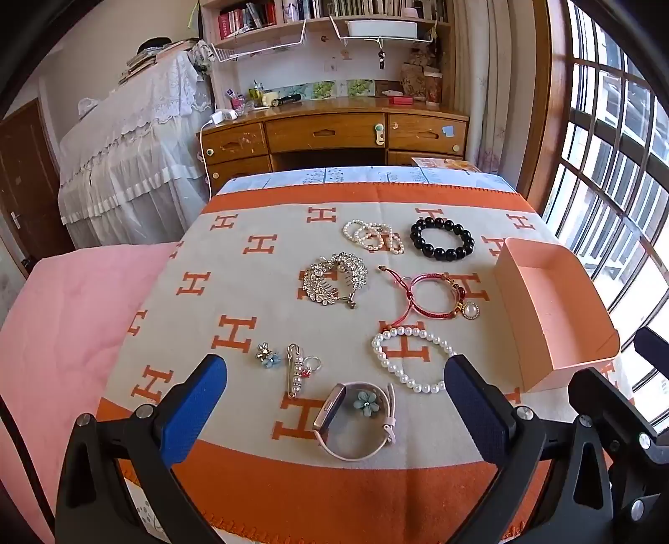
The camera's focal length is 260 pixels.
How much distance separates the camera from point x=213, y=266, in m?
About 0.333 metres.
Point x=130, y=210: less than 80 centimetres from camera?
No.
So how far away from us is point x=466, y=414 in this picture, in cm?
About 8.4 centimetres.
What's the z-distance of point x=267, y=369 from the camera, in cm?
About 22.5 centimetres.
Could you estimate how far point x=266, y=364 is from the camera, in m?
About 0.224 metres.
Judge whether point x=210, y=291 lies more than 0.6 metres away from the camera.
No.
